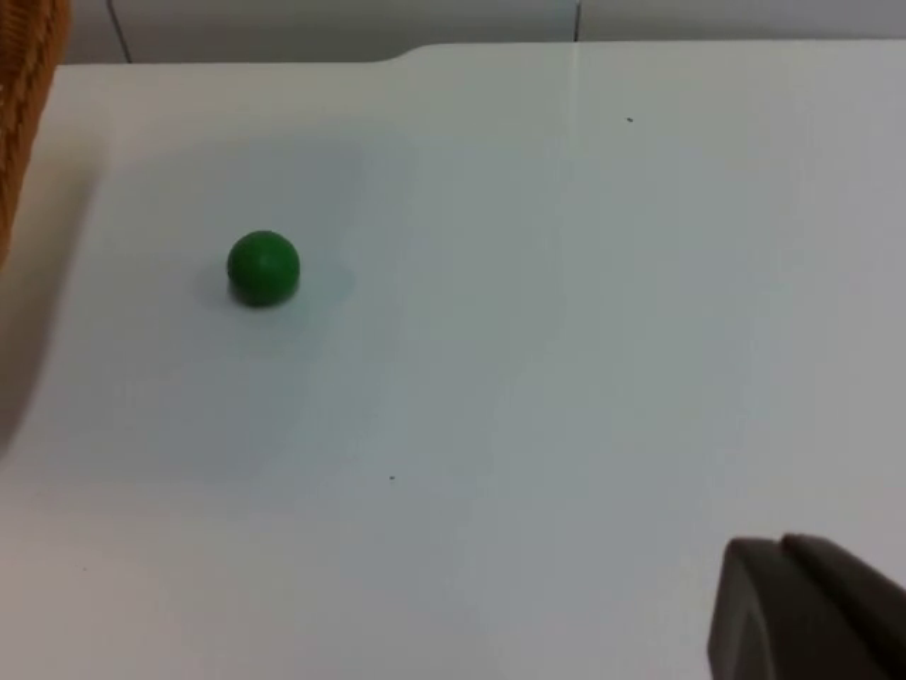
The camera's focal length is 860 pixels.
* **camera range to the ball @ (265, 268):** 0.520 meters.
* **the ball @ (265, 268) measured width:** 0.044 meters.
